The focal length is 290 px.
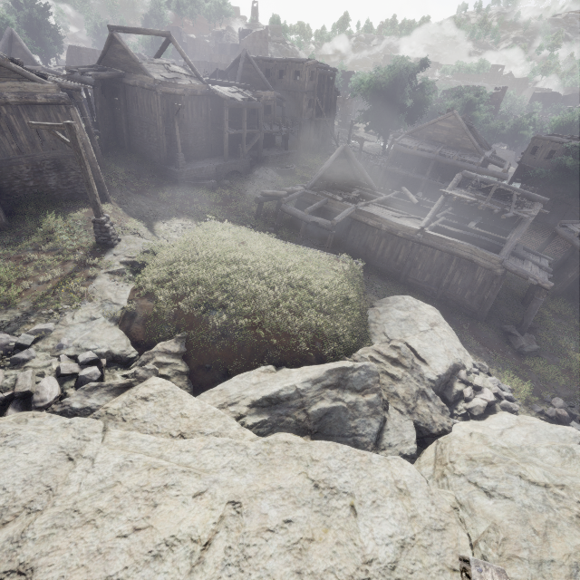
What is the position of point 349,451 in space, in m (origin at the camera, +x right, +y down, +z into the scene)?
(1.25, 3.40, 6.09)

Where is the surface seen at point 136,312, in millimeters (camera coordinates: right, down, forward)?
(-5371, 776, 10141)

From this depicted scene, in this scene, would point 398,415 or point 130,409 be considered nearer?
point 130,409

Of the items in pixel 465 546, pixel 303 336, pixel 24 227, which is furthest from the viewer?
pixel 24 227

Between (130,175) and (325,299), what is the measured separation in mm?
20824

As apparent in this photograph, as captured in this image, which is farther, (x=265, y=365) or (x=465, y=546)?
(x=265, y=365)

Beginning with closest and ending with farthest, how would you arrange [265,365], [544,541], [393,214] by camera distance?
1. [544,541]
2. [265,365]
3. [393,214]

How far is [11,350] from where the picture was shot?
8086 mm

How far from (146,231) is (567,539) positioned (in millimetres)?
20501

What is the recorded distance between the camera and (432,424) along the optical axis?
9.51 m

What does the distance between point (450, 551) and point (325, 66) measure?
144 ft

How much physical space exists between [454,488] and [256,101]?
98.5ft

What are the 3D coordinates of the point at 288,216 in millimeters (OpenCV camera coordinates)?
(-118, -6403, 25141)

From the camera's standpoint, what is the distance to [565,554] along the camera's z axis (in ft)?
16.4

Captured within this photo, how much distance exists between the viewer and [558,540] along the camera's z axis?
5156 millimetres

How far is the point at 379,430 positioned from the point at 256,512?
4.83m

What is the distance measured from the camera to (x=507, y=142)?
66688 millimetres

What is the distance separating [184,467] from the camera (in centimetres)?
576

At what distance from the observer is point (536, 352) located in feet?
50.0

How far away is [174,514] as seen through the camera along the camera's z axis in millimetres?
5047

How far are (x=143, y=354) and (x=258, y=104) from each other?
2755cm

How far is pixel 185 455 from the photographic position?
6.01 m

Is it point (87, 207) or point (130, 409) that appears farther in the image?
point (87, 207)
